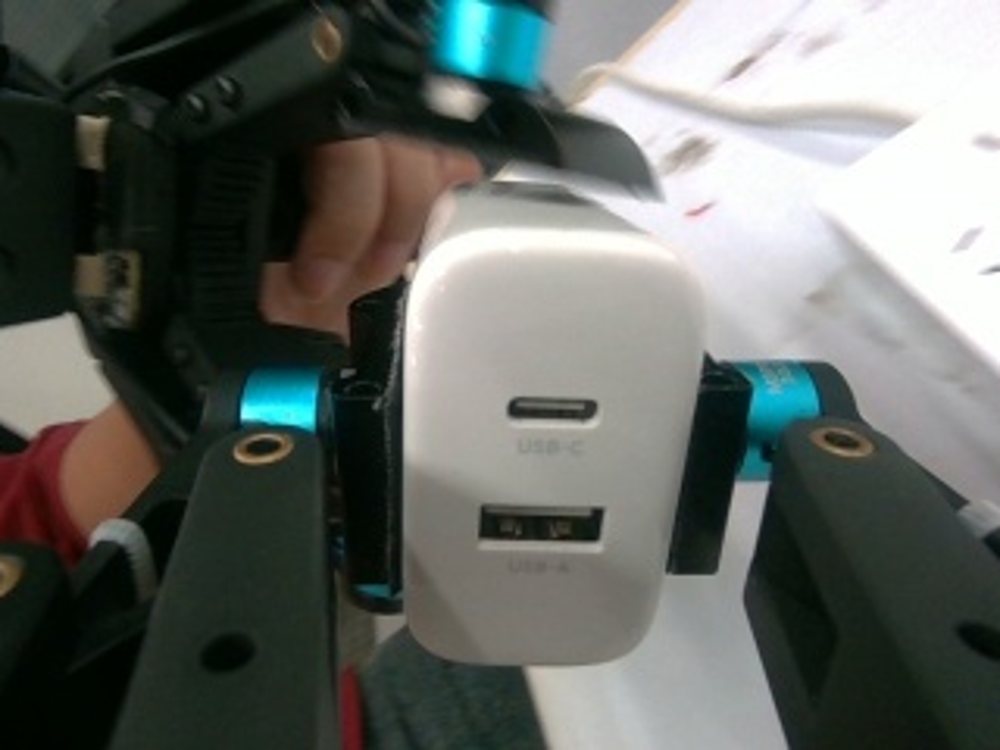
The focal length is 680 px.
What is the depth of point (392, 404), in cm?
8.1
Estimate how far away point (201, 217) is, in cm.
14.2
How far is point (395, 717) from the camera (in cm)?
32.0
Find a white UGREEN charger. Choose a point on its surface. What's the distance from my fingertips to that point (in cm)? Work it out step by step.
Where the fingertips would meet: pixel (512, 413), depth ≈ 11.2 cm
White UGREEN charger: pixel (554, 314), depth ≈ 7.4 cm
Forward = object depth - fingertip depth = 7.4 - 11.2 = -3.8 cm
Right of the fingertips ≈ 0.2 cm
Down from the fingertips ≈ -1.3 cm
Straight-line distance = sqrt(forward^2 + right^2 + down^2) = sqrt((-3.8)^2 + 0.2^2 + (-1.3)^2) = 4.0 cm
